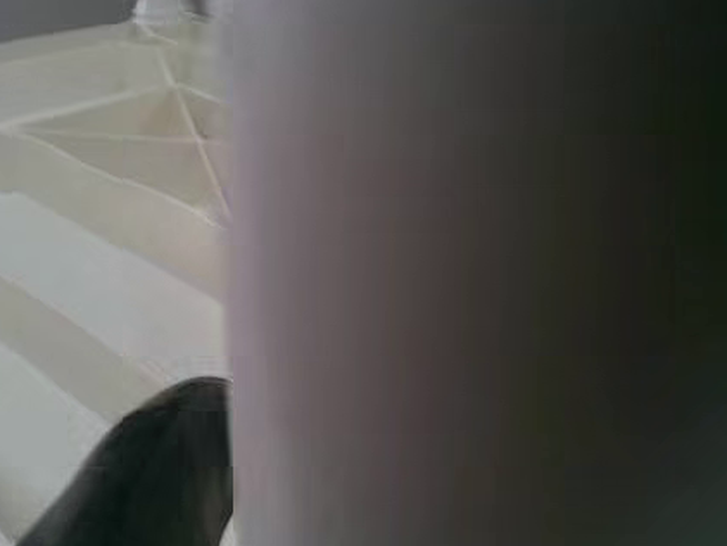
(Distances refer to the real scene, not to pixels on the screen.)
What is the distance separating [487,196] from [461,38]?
16 mm

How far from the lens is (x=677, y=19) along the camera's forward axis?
62 millimetres

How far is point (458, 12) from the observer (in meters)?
0.07

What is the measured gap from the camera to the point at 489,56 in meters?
0.07

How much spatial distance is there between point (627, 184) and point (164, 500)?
5.9 cm

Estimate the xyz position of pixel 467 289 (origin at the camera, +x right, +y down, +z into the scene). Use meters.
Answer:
(0.010, 0.002, 0.071)

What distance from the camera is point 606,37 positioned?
6.3 cm

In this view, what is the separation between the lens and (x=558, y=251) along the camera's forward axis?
0.07 metres

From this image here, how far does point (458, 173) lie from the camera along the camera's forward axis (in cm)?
7.3

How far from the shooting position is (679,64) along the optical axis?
2.50 inches

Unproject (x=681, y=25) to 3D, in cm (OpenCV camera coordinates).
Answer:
(2.7, -2.1, 6.2)

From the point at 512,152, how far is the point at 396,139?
1.5 centimetres

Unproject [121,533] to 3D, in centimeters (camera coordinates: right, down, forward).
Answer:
(-2.2, 2.4, 6.3)

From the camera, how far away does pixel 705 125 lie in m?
0.07

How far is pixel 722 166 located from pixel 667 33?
2.8cm

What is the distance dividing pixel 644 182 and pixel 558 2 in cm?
2.5

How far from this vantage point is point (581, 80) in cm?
6.5
